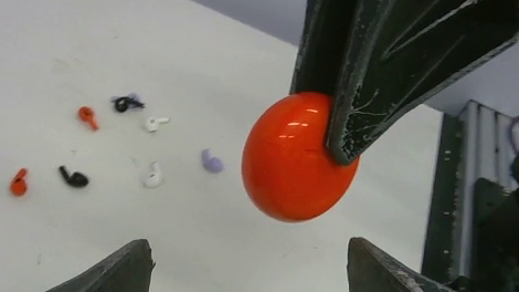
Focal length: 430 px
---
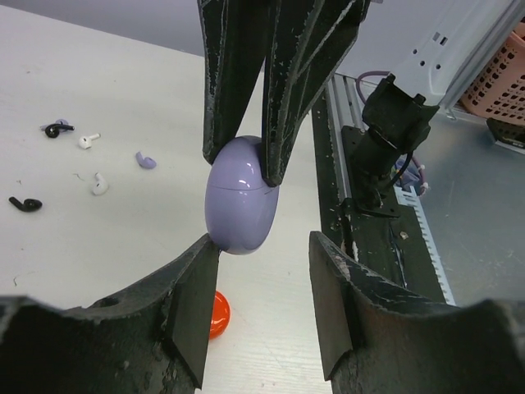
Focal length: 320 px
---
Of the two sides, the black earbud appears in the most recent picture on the left.
